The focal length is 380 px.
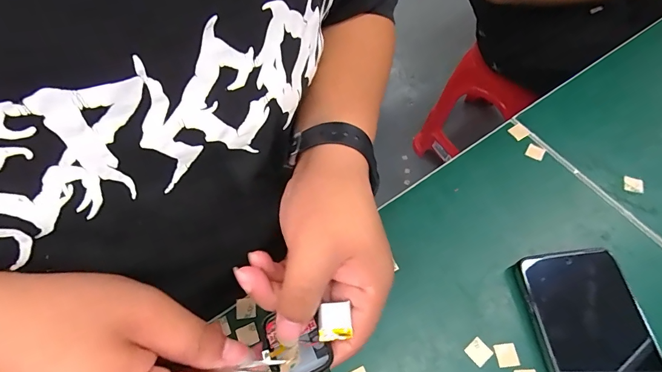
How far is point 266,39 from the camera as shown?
225 mm

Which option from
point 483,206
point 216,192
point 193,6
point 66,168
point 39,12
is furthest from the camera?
point 483,206

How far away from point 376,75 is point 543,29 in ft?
1.687

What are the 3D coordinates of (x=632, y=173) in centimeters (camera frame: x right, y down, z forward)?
(27.9, -1.2, 34.7)

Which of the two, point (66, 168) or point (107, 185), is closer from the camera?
point (66, 168)

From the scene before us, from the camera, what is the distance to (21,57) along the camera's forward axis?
0.160 metres

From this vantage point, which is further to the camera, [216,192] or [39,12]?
[216,192]

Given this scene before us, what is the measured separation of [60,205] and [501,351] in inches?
12.21

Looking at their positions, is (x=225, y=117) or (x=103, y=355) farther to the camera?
(x=225, y=117)

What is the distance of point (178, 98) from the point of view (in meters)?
0.211

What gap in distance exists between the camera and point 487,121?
1.230 m

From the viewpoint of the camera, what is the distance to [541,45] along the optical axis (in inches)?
27.46

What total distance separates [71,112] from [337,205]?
14.6cm

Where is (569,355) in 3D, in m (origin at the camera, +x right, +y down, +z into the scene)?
(0.183, 0.131, 0.288)

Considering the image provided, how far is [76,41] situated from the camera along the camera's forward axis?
0.167 m

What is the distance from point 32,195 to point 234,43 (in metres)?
0.138

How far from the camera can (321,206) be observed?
0.220 meters

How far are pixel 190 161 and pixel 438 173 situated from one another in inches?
8.78

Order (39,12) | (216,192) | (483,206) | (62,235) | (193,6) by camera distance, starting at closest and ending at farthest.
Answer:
1. (39,12)
2. (193,6)
3. (62,235)
4. (216,192)
5. (483,206)

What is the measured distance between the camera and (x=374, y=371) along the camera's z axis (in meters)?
0.274

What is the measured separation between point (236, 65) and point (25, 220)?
0.482 ft

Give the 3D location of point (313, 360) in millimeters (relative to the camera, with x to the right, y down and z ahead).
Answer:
(-10, 102, 218)

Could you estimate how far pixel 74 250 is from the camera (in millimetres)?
239
